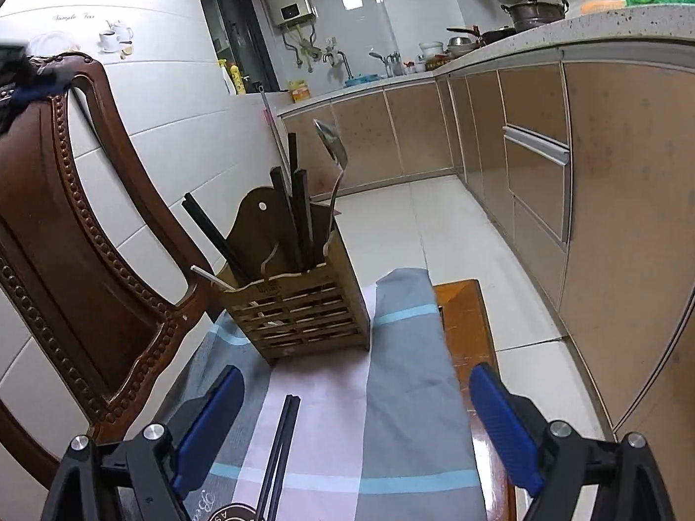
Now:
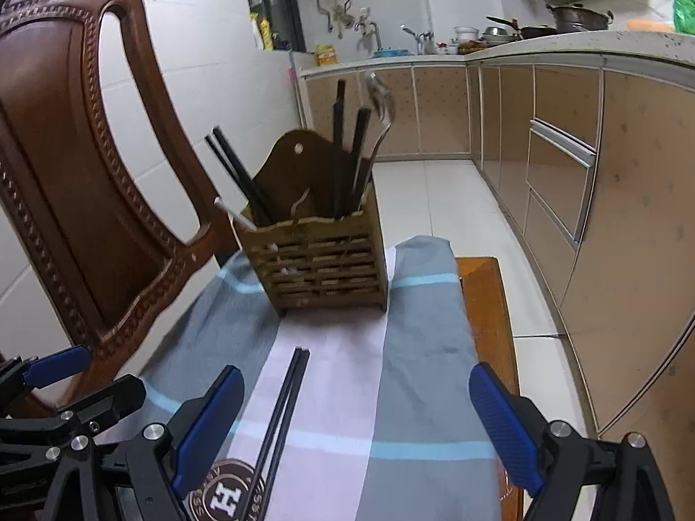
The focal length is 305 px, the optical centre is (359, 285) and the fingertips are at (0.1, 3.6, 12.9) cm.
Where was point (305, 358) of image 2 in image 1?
[296, 404]
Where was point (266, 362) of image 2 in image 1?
[261, 411]
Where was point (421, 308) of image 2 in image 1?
[401, 344]
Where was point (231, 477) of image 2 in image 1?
[237, 519]
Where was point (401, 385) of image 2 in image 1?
[386, 423]
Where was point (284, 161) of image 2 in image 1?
[252, 219]
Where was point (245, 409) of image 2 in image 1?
[245, 457]
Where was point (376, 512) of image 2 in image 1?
out of view
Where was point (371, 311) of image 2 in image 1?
[354, 352]
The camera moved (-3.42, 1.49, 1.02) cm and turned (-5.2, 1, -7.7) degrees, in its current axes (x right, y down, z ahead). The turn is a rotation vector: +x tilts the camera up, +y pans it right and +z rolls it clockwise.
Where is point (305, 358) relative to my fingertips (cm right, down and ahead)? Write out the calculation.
Match in image 1: (296, 404)
Lens distortion: too large to triangulate
Depth: about 31.4 cm
Right of the camera: about -5.7 cm
Down from the camera: about 7.8 cm
From the fingertips = (right, down, depth) - fingertips = (-5.7, 7.8, 31.4) - (0.1, 3.6, 12.9) = (-5.8, 4.2, 18.5) cm
Between the fingers? no
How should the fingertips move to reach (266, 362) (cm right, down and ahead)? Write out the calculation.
Match in image 1: (261, 411)
Lens distortion: too large to triangulate
Depth: about 32.2 cm
Right of the camera: about -10.3 cm
Down from the camera: about 8.6 cm
From the fingertips = (right, down, depth) - fingertips = (-10.3, 8.6, 32.2) - (0.1, 3.6, 12.9) = (-10.4, 5.0, 19.3) cm
Between the fingers? no
